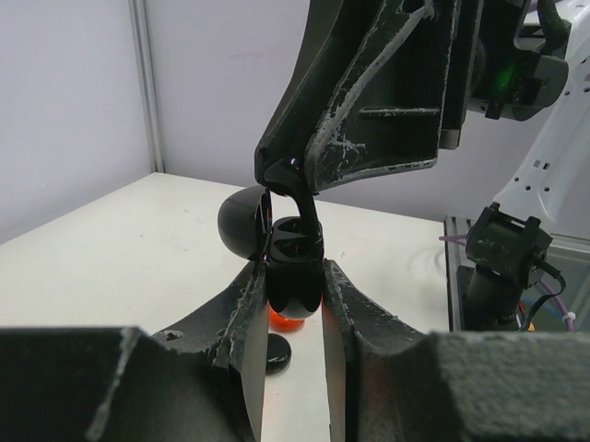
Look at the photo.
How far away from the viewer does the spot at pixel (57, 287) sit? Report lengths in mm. 501 mm
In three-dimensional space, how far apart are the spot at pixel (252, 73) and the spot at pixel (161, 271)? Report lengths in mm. 479 mm
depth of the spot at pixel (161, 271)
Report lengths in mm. 549 mm
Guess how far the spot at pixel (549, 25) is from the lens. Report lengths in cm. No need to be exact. 26 cm
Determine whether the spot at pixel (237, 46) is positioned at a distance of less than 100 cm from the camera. yes
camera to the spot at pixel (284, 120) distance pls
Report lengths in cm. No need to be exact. 13 cm
